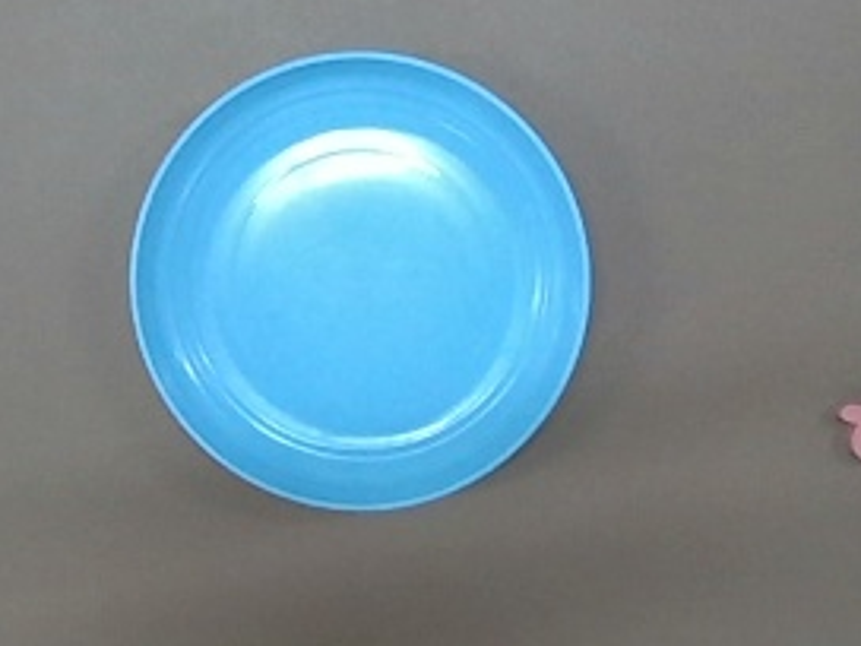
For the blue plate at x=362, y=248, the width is 0.197 metres.
